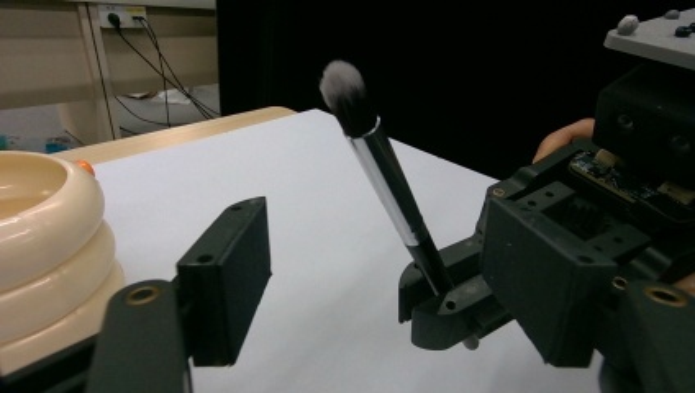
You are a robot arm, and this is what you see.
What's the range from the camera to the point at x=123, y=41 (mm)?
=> 1368 mm from the camera.
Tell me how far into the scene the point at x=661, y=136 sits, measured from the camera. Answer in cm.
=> Roughly 12.5 cm from the viewpoint.
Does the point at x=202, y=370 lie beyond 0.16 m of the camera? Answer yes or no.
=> yes
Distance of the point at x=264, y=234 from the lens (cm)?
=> The depth is 10.0 cm.
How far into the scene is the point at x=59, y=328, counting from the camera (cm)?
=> Approximately 18.7 cm.
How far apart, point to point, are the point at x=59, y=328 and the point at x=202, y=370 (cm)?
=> The distance is about 7.8 cm.
